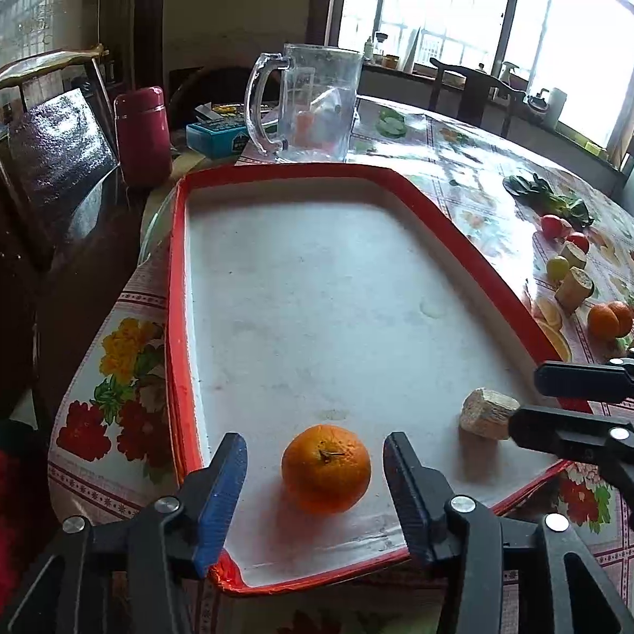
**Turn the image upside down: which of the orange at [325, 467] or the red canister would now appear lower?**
the red canister

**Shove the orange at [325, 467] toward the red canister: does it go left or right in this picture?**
left

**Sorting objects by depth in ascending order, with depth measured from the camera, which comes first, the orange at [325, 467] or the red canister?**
the orange

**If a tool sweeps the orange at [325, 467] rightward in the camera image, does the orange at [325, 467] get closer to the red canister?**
no

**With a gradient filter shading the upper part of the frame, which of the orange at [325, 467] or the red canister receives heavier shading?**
the red canister

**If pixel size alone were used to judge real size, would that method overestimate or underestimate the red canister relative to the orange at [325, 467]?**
underestimate

